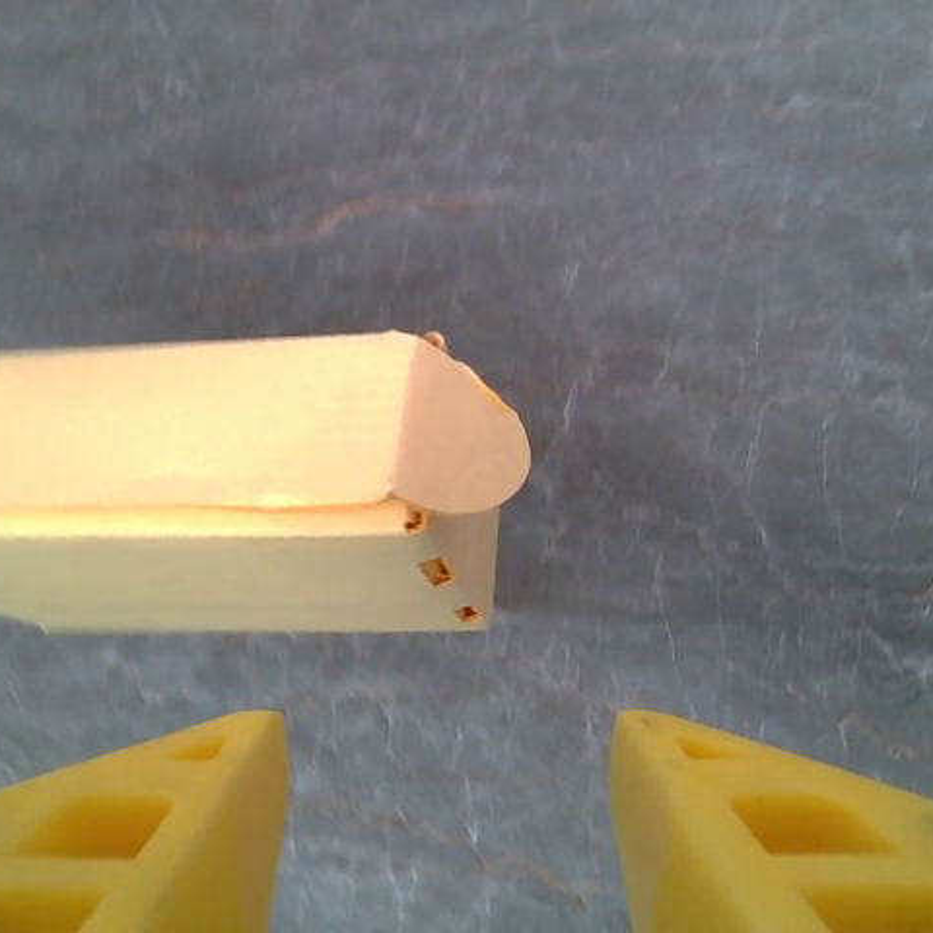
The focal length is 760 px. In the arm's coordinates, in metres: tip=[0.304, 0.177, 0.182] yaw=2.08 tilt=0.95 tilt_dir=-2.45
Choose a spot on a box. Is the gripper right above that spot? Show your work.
Box: pixel (207, 496)
Where the gripper would land: (582, 808)
Error right in the image ≈ -0.048 m
Error up in the image ≈ 0.045 m
Image right, in the arm's axes = (cos(yaw), sin(yaw)) = (cos(2.08), sin(2.08)) = (-0.487, 0.873)
Image up, in the arm's axes = (-sin(yaw), cos(yaw)) = (-0.873, -0.487)
Move = error right × image right + error up × image up = -0.048 × (-0.487, 0.873) + 0.045 × (-0.873, -0.487) = (-0.016, -0.064) m
Target = tip + move = (0.304, 0.177) + (-0.016, -0.064) = (0.288, 0.113) m
Distance to move = √((-0.016)² + (-0.064)²) = 0.066 m
Lined up (within 0.02 m)? 0.066 ≥ 0.02, so no
